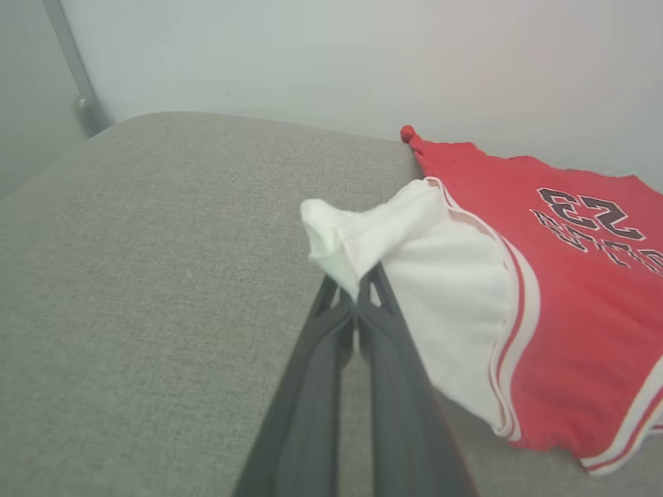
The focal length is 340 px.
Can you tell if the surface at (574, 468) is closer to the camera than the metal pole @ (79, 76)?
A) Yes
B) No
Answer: A
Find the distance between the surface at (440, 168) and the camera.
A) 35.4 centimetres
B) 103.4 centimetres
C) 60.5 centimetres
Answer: A
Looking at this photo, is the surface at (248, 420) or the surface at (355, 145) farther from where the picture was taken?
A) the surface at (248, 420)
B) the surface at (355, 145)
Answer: B
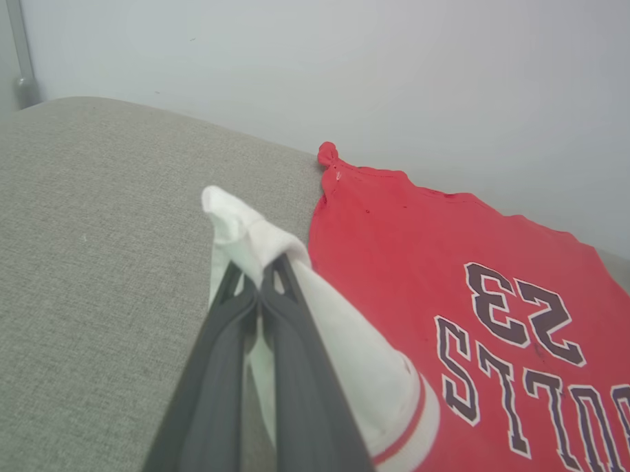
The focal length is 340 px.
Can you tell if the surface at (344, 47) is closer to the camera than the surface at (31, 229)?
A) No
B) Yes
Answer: A
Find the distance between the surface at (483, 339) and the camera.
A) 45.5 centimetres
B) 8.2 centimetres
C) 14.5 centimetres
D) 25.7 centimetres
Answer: D
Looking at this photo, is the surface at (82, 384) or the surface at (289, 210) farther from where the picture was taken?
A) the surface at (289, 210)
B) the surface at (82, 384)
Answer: A
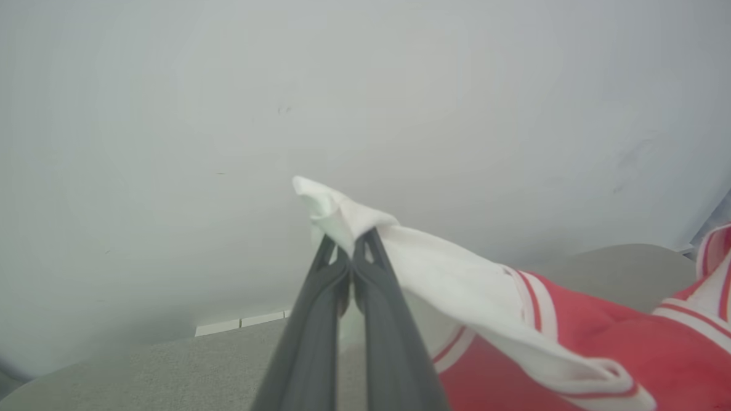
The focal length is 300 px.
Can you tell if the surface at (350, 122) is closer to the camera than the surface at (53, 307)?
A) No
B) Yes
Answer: B
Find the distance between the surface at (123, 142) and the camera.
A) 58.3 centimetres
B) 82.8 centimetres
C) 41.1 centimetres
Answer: C
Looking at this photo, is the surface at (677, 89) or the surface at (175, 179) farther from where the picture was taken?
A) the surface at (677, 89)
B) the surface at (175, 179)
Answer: A
